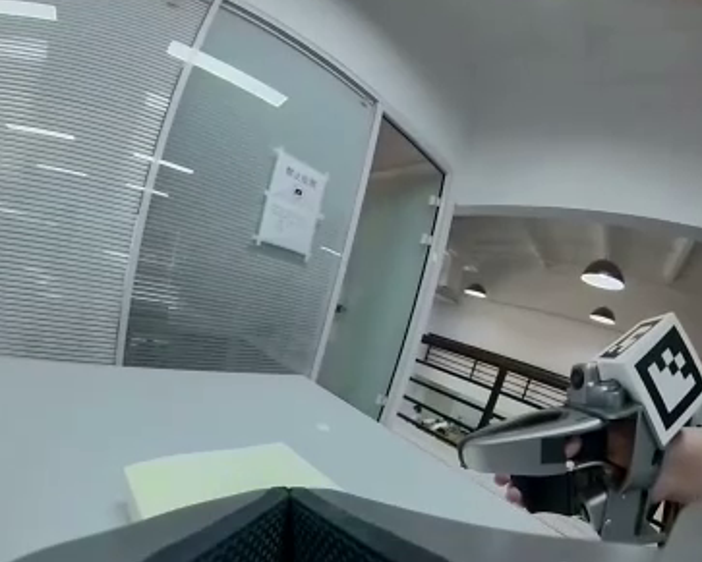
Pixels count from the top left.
I'm checking: the spot at pixel (x=383, y=298) further than 17 ft from the camera?
Options: No | Yes
Answer: No
Is the distance from the camera to the spot at pixel (x=333, y=277) smaller than the distance from the camera to the spot at pixel (x=292, y=396)?
Options: No | Yes
Answer: No
Between the spot at pixel (x=82, y=420) and the spot at pixel (x=325, y=196), which is nearer the lens?
Options: the spot at pixel (x=82, y=420) | the spot at pixel (x=325, y=196)
Answer: the spot at pixel (x=82, y=420)
In this image, which is closer: the spot at pixel (x=443, y=99) or the spot at pixel (x=536, y=441)?
Options: the spot at pixel (x=443, y=99) | the spot at pixel (x=536, y=441)
Answer: the spot at pixel (x=536, y=441)
